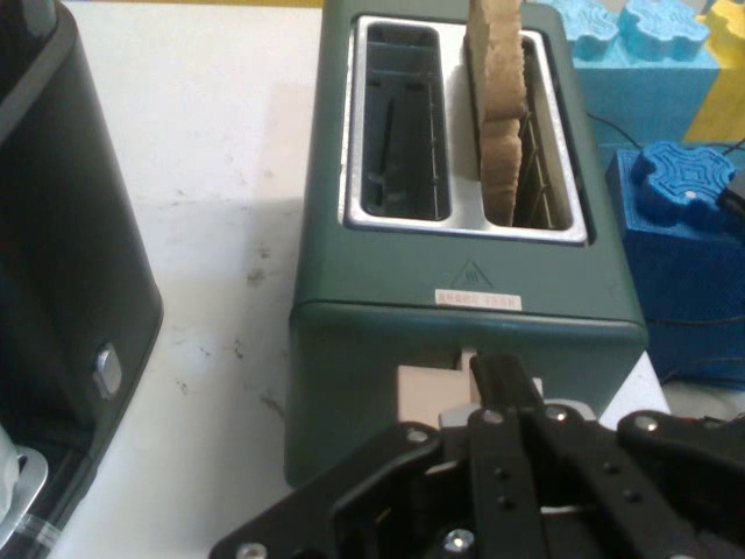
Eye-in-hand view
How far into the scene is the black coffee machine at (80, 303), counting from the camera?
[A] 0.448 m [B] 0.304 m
B

